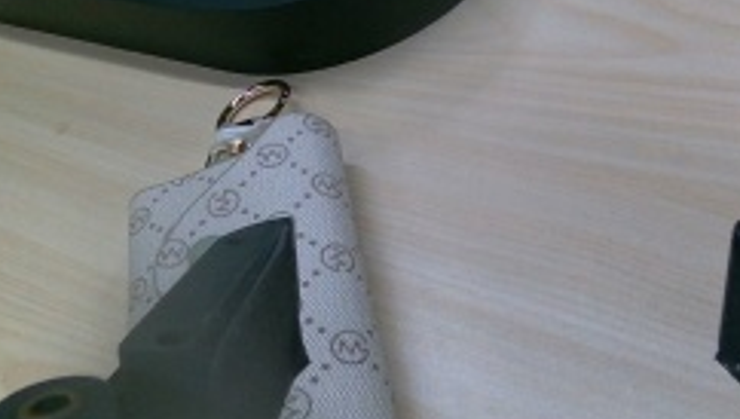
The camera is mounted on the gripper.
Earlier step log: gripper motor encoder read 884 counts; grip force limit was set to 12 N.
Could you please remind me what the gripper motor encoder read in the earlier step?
884 counts

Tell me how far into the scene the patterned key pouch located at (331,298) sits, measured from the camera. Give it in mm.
155mm

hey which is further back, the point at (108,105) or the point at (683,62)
The point at (108,105)

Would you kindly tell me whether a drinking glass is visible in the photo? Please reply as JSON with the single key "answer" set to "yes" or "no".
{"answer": "no"}

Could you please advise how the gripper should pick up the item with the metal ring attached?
Pinch its body gently, avoiding the ring.

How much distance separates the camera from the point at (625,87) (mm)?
195mm

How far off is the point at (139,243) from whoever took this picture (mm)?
188mm

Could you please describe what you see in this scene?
A pale pouch or case with a repeating circular monogram pattern and a metal ring lies on a light wood-grain surface. A dark gripper part covers some of it from below. Part of a large dark object with a rounded edge shows at the top, and another dark item is cut off at the right edge.

